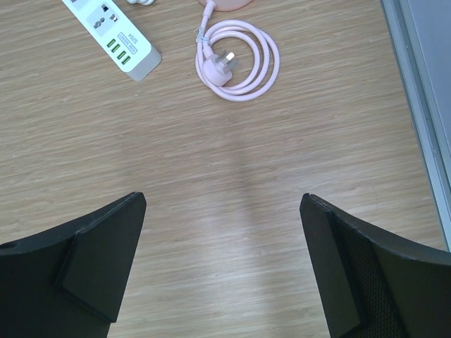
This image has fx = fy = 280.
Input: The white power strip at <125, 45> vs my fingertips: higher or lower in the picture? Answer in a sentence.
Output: In the picture, the white power strip at <125, 45> appears higher than the fingertips.
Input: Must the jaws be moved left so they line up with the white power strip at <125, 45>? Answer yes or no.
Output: yes
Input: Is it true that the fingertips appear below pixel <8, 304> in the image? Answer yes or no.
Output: No.
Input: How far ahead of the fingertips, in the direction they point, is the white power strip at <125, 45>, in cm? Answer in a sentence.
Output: Projected onto the approach axis, the distance from the fingertips to the white power strip at <125, 45> comes to 25.5 cm.
